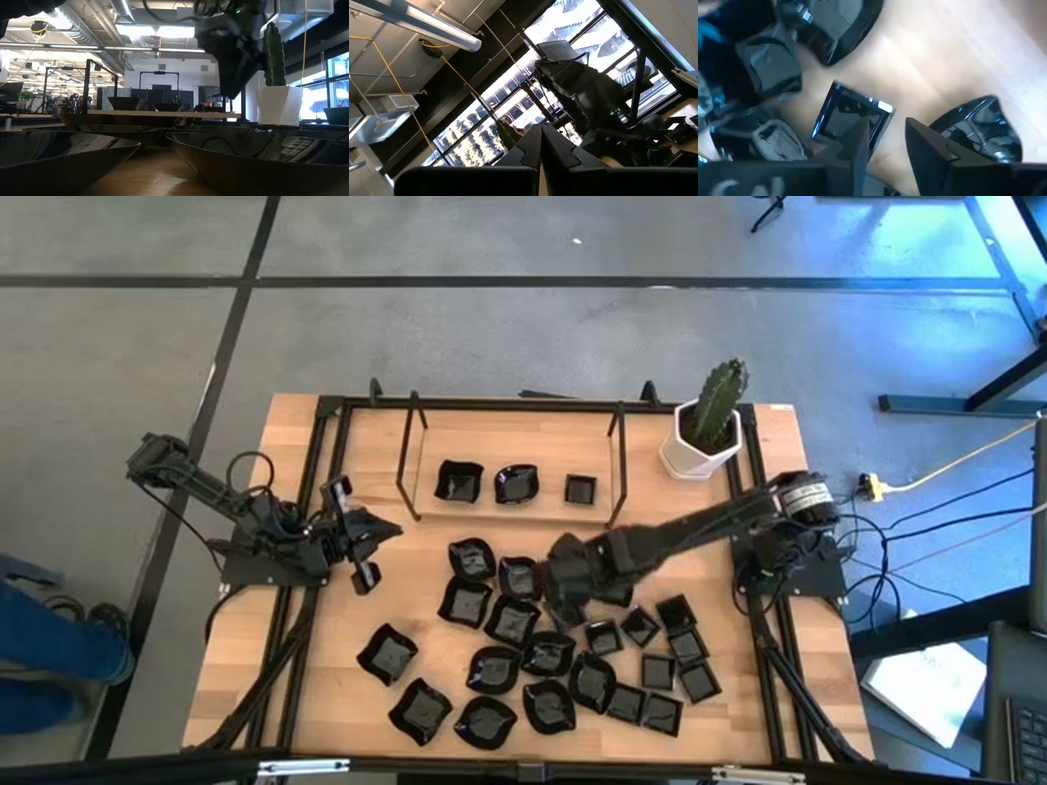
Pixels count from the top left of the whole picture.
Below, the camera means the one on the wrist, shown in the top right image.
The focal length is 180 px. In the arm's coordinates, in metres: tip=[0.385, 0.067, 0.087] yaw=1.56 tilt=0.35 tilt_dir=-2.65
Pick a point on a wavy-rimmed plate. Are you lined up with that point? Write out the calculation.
Wavy-rimmed plate: at (978, 131)
Going straight down, the gripper lands at: (893, 113)
Error right in the picture ≈ 0.066 m
Error up in the picture ≈ -0.008 m
Picture right, in the arm's axes = (cos(yaw), sin(yaw)) = (cos(1.56), sin(1.56)) = (0.011, 1.000)
Picture up, in the arm's axes = (-sin(yaw), cos(yaw)) = (-1.000, 0.011)
Move = error right × picture right + error up × picture up = 0.066 × (0.011, 1.000) + (-0.008) × (-1.000, 0.011) = (0.009, 0.066) m
Target = tip + move = (0.385, 0.067) + (0.009, 0.066) = (0.394, 0.133) m
Length of the move = √(0.009² + 0.066²) = 0.067 m
Lined up (within 0.02 m)? 0.067 ≥ 0.02, so no
